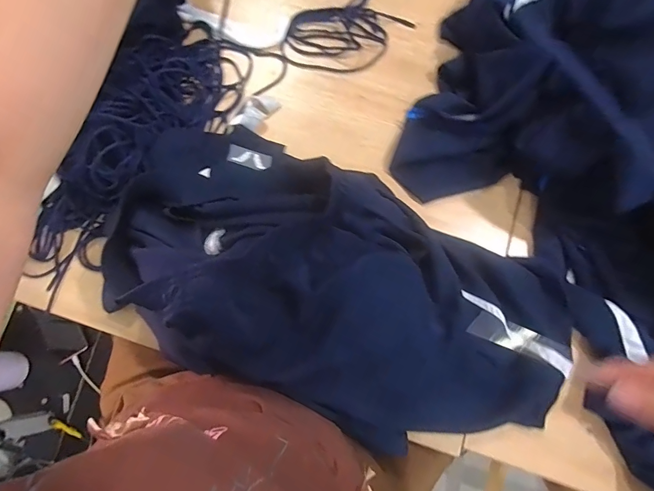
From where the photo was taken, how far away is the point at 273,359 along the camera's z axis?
0.38 metres

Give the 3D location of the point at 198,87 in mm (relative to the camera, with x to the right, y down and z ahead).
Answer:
(-193, -236, 563)

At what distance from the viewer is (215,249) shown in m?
0.41

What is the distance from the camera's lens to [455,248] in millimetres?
513

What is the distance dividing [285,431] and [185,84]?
486 mm

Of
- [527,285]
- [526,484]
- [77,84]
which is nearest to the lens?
[77,84]

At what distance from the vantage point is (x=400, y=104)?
0.58 meters

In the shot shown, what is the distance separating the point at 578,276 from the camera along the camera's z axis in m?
0.54

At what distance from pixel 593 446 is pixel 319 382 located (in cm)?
37.3

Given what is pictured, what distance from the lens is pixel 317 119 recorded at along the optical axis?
0.58 meters

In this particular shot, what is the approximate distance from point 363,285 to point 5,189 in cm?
31.4

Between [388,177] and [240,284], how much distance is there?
283 millimetres

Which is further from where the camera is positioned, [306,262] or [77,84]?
[306,262]

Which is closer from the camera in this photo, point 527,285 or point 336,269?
point 336,269

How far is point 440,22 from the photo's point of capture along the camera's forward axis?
1.990ft

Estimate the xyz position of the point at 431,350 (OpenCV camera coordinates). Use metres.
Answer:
(0.116, 0.118, 0.440)

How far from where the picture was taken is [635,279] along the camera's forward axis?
50.5 centimetres

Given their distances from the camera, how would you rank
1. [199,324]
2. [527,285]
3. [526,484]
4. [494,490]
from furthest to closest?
[526,484] > [494,490] > [527,285] > [199,324]

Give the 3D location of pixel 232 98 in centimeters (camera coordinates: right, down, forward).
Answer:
(-14.5, -22.3, 57.2)

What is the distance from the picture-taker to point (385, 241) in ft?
1.49

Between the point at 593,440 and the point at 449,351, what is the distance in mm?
233

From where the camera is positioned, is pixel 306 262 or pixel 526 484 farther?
pixel 526 484

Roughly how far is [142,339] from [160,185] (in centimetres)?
20.3
